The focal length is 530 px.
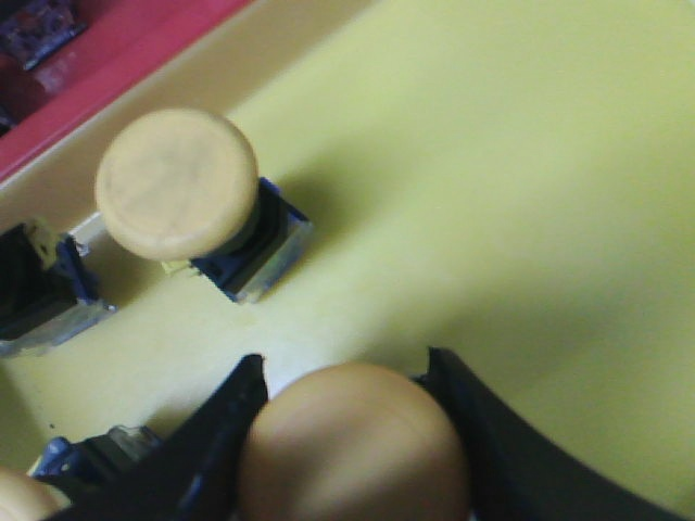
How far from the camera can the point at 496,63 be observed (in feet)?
0.672

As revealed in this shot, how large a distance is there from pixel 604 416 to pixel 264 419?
125 millimetres

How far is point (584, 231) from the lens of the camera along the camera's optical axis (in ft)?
0.607

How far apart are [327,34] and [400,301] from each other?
0.361ft

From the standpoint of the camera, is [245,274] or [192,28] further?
[192,28]

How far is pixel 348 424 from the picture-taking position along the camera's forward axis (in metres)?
0.090

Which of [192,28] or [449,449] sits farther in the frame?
[192,28]

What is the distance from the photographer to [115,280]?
0.655 feet

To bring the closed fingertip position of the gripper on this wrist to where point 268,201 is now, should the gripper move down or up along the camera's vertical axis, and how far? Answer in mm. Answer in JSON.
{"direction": "up", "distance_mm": 46}

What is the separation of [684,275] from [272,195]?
13.7 centimetres

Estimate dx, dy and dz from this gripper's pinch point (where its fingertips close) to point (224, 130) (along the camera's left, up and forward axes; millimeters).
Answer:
(31, 59, 9)

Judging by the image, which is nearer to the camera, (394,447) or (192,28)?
(394,447)

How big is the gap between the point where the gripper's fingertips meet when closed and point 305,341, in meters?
0.073

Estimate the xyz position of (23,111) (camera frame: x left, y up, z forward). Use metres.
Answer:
(0.131, 0.056, 0.221)

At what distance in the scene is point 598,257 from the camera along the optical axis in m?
0.182

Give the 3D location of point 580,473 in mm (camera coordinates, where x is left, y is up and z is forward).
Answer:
(-30, -29, 69)

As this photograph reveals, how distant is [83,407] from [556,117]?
0.651 feet

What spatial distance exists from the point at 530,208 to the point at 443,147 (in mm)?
39

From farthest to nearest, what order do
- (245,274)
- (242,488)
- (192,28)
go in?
(192,28) > (245,274) > (242,488)

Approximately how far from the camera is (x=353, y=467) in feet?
0.288

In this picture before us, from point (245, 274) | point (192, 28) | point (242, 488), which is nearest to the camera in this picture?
point (242, 488)

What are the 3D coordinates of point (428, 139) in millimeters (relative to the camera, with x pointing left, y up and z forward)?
(-32, 41, 201)

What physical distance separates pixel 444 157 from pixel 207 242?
108 mm

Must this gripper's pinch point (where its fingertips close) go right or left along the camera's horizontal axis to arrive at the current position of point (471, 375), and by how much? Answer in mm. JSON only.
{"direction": "right", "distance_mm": 20}

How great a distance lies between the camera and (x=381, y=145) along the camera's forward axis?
20.3 cm

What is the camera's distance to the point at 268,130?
0.686ft

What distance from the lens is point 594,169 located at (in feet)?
0.622
